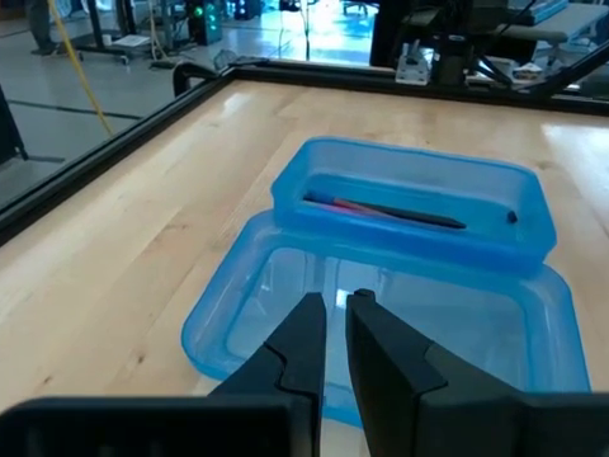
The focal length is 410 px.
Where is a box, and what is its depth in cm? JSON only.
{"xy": [390, 268], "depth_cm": 30.7}
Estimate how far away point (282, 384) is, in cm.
6.2
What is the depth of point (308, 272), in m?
0.31
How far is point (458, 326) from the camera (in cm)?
27.2
